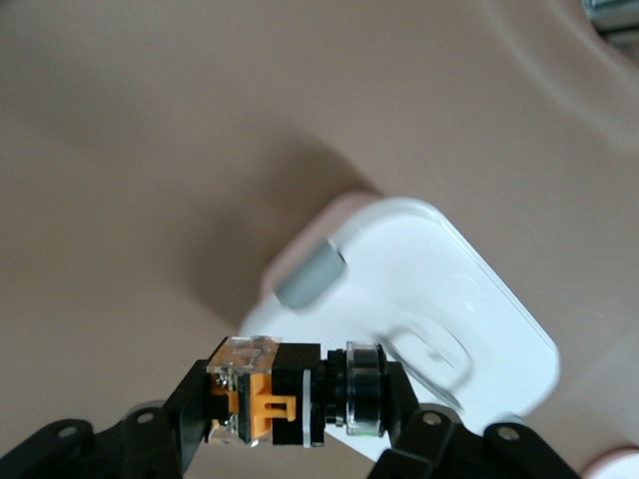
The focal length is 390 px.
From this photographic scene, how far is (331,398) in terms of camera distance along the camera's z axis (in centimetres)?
13.5

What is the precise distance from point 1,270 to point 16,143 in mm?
151

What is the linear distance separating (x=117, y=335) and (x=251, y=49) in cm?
38.3

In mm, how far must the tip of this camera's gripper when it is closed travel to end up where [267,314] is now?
185

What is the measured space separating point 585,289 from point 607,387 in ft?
0.771

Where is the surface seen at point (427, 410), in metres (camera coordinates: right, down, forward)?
(0.032, 0.050, 0.116)

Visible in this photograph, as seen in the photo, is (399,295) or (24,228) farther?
(24,228)

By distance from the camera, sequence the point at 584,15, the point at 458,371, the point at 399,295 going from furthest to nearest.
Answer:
the point at 584,15 > the point at 458,371 > the point at 399,295

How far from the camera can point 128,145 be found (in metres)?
0.413

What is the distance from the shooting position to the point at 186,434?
123mm

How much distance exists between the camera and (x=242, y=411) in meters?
0.132

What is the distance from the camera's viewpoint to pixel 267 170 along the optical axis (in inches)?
17.62

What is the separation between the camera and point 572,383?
671 mm

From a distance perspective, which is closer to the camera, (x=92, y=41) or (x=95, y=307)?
(x=92, y=41)

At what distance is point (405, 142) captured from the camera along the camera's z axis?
1.519ft

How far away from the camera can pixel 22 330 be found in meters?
0.469

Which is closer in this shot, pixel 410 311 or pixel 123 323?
pixel 410 311

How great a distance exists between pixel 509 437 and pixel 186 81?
1.370 feet

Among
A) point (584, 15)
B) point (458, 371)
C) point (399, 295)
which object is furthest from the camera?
point (584, 15)

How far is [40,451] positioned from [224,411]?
0.053 m

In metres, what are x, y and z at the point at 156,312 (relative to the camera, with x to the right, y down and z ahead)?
(-0.212, 0.088, 0.490)

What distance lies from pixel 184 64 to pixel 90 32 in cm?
8.8

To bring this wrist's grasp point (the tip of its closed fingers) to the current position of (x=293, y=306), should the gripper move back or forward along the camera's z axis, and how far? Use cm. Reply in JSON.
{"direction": "forward", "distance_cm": 17.5}

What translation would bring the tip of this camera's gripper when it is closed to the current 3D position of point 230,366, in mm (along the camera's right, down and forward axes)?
(-22, -19, -29)

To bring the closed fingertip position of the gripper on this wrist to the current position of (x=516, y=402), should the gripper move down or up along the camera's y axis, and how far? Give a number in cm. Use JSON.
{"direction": "down", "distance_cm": 11.9}

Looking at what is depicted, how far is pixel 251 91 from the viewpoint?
1.358 feet

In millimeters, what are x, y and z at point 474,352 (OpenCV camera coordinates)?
(157, 112, 397)
